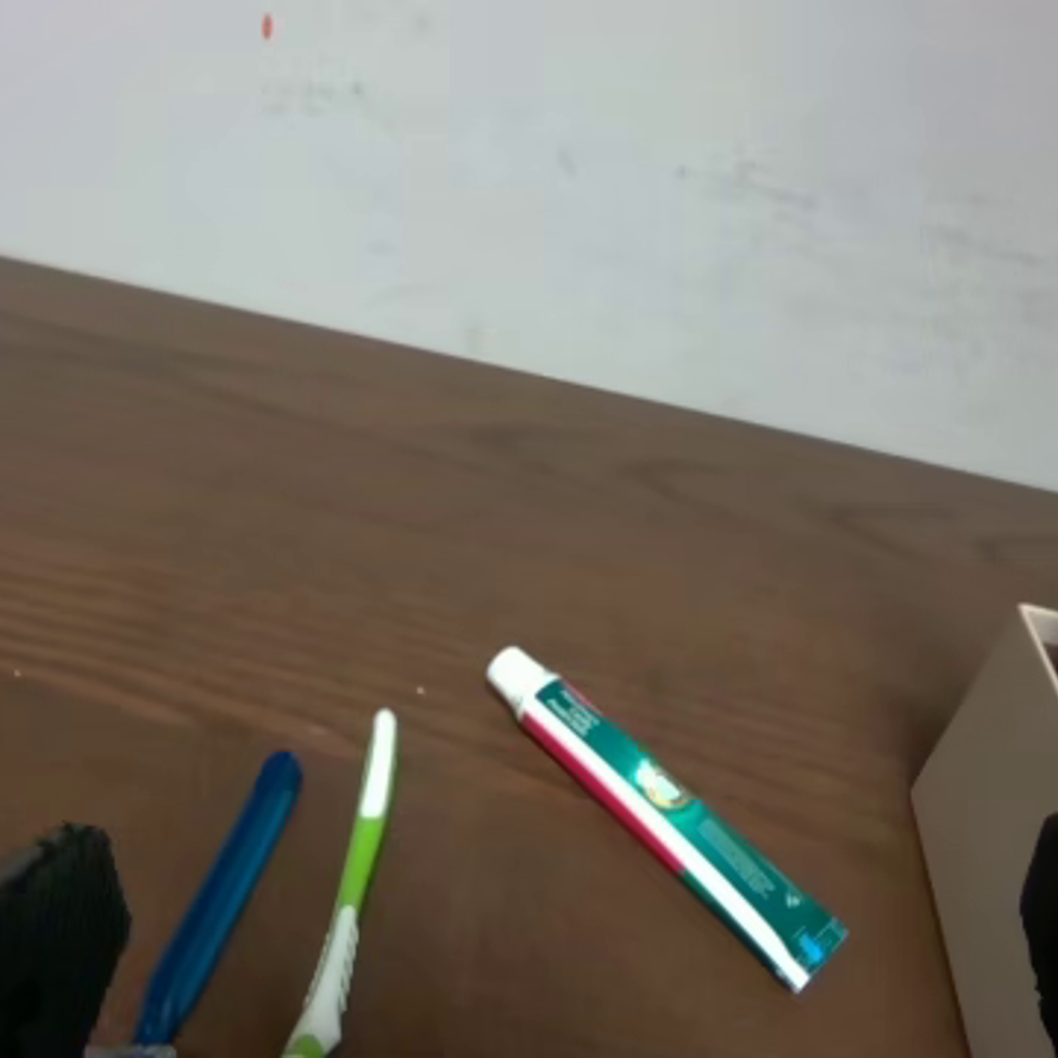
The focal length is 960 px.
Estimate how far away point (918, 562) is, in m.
0.509
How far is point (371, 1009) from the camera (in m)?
0.248
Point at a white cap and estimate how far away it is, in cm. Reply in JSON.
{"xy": [521, 677], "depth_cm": 34.0}
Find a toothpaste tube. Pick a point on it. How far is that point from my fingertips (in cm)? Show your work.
Where the fingertips would meet: at (542, 869), depth ≈ 9.5 cm
Toothpaste tube: at (774, 915), depth ≈ 28.6 cm
Ahead = object depth − fingertip depth = 28.6 − 9.5 = 19.1 cm
Right of the fingertips ≈ 6.8 cm
Down from the fingertips ≈ 8.2 cm
Distance = √(ahead² + right² + down²) = √(19.1² + 6.8² + 8.2²) = 21.9 cm
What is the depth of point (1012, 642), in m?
0.305
